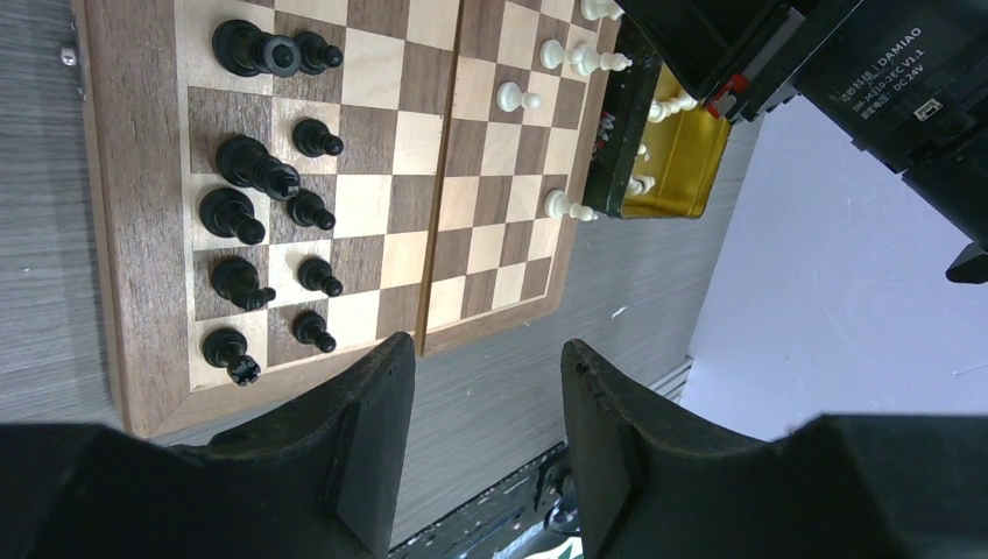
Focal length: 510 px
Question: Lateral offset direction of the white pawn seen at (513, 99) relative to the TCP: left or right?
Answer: Right.

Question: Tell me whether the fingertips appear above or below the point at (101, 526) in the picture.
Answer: Above.

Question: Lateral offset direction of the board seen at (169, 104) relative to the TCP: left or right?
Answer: Left.

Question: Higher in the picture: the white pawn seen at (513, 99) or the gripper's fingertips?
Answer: The white pawn seen at (513, 99).

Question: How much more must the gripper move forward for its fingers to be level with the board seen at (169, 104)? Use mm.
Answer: 75 millimetres.

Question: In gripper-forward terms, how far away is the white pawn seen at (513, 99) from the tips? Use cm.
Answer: 17.9 centimetres.

